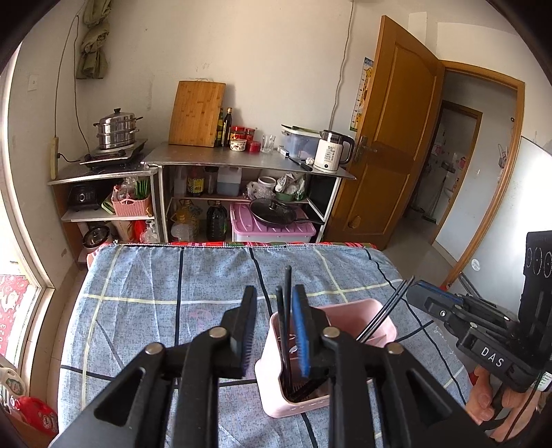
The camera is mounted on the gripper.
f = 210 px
* **nearest pick (the surface at (x=182, y=190), the surface at (x=204, y=320)):** The surface at (x=204, y=320).
* **camera depth of the surface at (x=305, y=118):** 1.34 metres.
* **camera range to the surface at (x=264, y=140):** 1.26 metres.
* **depth excess of the surface at (x=423, y=256) over the surface at (x=252, y=71):** 0.98 metres.
* **estimated 3D distance, the surface at (x=252, y=71) to the surface at (x=305, y=118):** 0.51 metres.
* **the surface at (x=423, y=256)–the surface at (x=117, y=279) distance:** 2.70 metres.
